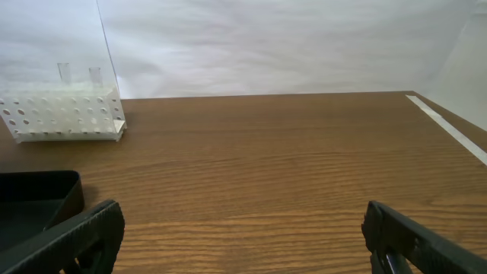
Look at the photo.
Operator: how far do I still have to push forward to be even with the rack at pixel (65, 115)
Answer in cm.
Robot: Estimated 28.3 cm.
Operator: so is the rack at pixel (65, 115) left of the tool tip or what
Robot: yes
